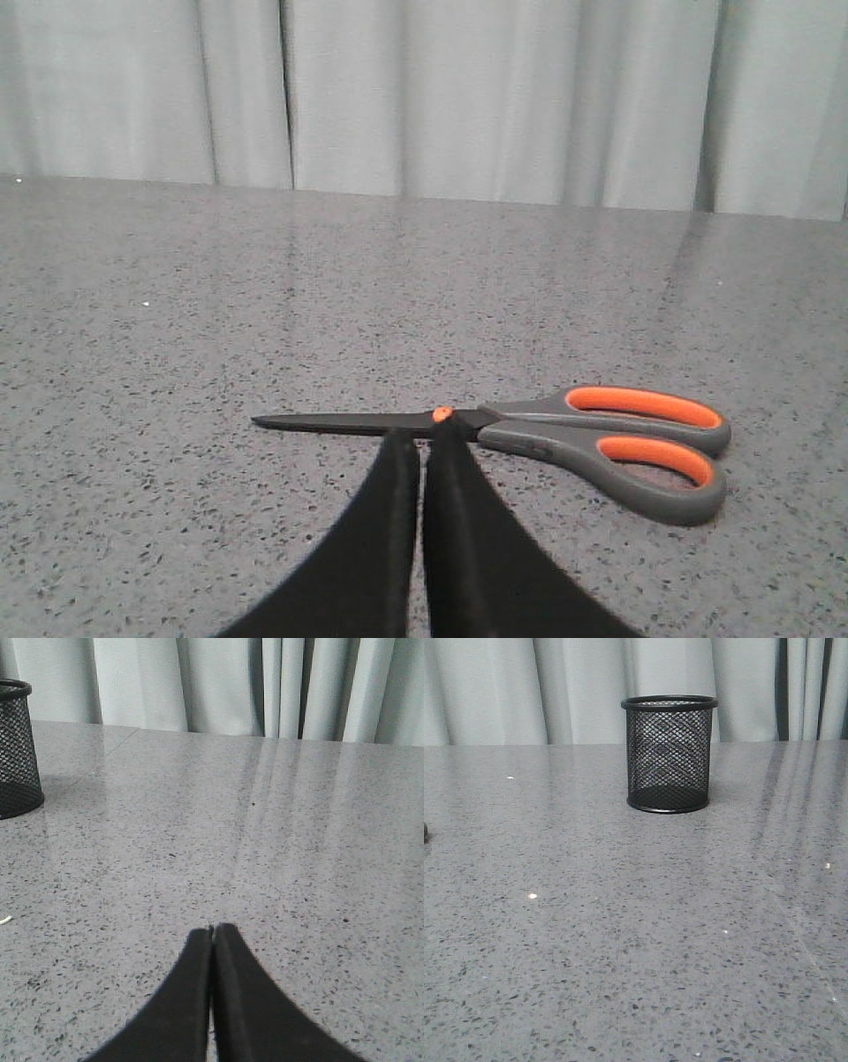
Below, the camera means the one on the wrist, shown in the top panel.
What is the depth value of the scissors near column 556, row 434? In centimeters, please.
The camera is 27.2 cm from the scissors near column 556, row 434.
What distance separates pixel column 506, row 422 from the camera? In centimeters, please.
It's about 27.8 cm away.
What depth would a depth sensor at the camera report for pixel column 420, row 361? In centimeters, please.
Somewhere near 34.0 cm.
Give an estimate of the distance between the scissors near column 556, row 434 and pixel column 467, row 280. In centimeters, please.
About 19.1 cm apart.
Estimate how far from the lens pixel column 656, row 562 is. In centimeters, please.
22.3 cm or so.
